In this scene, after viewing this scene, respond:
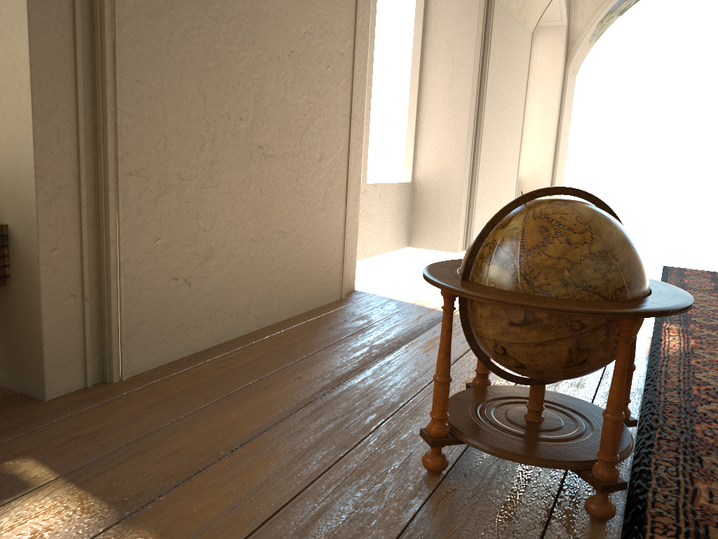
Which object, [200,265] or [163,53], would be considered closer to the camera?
[163,53]

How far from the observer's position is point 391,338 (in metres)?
5.38

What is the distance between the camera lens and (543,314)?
271 cm

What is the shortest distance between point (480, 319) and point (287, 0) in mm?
3531

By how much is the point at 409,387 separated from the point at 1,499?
2479 millimetres

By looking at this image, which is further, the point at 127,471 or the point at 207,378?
the point at 207,378

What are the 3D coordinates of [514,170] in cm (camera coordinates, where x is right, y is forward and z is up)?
(327, 1310, 234)

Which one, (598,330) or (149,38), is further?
(149,38)

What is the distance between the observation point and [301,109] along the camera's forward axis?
5544 mm

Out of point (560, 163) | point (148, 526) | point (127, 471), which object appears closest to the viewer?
point (148, 526)

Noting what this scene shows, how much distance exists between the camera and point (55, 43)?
343cm

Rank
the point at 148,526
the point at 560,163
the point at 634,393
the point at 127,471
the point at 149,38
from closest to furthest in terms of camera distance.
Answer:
the point at 148,526
the point at 127,471
the point at 149,38
the point at 634,393
the point at 560,163

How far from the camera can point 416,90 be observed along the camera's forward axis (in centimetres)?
1043

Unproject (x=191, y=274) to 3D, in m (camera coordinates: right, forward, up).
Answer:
(-1.23, 4.56, 0.06)

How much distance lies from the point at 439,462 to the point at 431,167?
26.5 ft

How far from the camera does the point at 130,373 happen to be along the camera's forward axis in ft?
13.6

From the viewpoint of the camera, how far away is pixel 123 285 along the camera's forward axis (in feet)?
13.0

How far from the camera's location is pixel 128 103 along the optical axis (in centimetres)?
383

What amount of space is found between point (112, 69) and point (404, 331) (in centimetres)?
319

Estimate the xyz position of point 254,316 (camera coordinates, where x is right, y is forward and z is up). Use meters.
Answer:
(-0.90, 5.35, -0.29)

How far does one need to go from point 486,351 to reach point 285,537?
1.28m

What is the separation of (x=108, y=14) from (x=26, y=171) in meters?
1.03

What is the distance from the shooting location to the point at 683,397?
4.29 m
